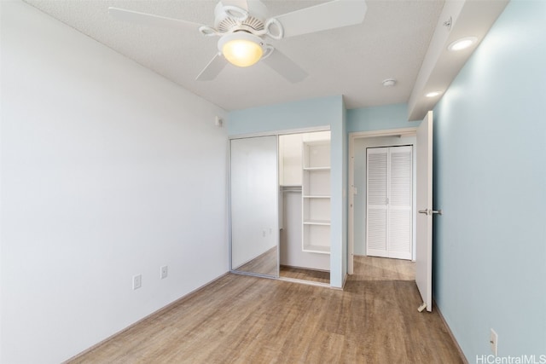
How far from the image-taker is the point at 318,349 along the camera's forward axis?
1.93 m

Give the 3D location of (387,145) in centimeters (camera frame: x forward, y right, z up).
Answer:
(428, 201, 64)

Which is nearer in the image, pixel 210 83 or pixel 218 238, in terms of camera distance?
pixel 210 83

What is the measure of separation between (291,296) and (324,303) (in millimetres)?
399

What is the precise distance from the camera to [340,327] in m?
2.21

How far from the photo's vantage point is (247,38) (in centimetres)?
124

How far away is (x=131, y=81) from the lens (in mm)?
2223

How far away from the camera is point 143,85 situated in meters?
2.34

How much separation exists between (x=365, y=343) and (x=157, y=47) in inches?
117

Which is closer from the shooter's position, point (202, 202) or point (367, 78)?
point (367, 78)

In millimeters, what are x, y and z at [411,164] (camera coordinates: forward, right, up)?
(4172, 2364, 306)

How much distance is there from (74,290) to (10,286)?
376 millimetres

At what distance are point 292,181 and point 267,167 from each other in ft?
1.97

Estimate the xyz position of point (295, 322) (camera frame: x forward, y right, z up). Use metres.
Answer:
(2.31, 0.21, -1.33)

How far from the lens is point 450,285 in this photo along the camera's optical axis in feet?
6.99

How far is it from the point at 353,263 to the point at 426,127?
237 centimetres

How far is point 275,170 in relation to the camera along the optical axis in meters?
3.39

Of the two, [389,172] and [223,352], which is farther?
[389,172]

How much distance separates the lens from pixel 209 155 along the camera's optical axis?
3.25 meters

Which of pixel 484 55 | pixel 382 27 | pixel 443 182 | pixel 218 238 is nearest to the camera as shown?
pixel 484 55

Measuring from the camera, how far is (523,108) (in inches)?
42.9

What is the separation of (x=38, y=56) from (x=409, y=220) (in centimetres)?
491

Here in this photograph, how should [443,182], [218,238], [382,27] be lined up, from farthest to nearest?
1. [218,238]
2. [443,182]
3. [382,27]
